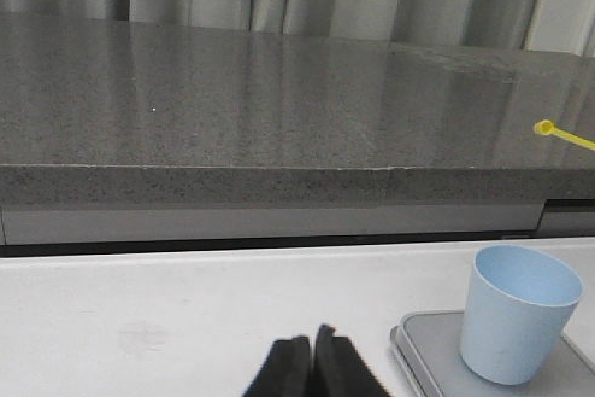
### Should a planner that only sees the right half of the picture be able to grasp the cup at 500,351?
yes

### Where would you grab the cup at 500,351, its left or right side, to pull it out toward the nearest side edge of the image?
right

